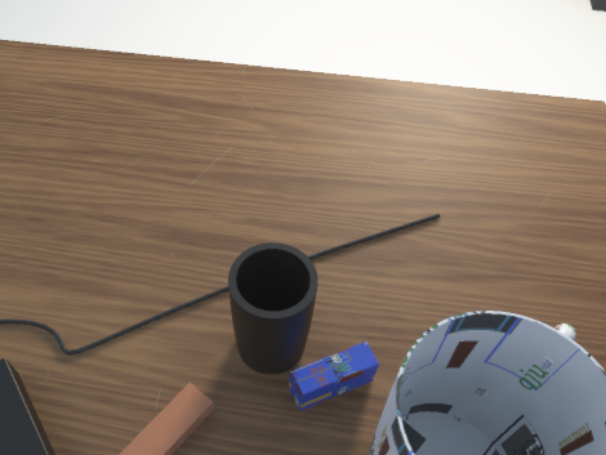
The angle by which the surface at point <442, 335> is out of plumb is 1 deg.
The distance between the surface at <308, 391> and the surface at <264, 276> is 73 millimeters.
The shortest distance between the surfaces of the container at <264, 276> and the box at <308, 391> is 10 millimeters.
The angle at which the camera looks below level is 52 deg.
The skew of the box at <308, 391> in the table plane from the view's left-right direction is 25 deg.
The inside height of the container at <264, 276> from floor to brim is 74 millimeters.
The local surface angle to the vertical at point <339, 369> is 90 deg.
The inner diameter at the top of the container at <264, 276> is 41 millimeters.
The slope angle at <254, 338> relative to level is 89 deg.
